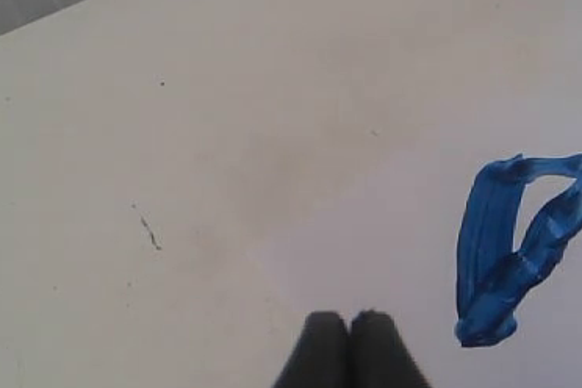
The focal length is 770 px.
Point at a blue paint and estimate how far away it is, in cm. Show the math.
Pixel: (498, 276)
Edge pixels: (461, 227), (559, 260)
Apparent span = sqrt((559 - 461)^2 + (260 - 227)^2) = 103 px
Real span ≈ 5.3 cm
Depth = focal length * real span / apparent span = 770 * 5.3 / 103 = 39.6 cm
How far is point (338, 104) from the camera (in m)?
0.507
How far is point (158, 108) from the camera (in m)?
0.534
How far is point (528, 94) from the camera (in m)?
0.483
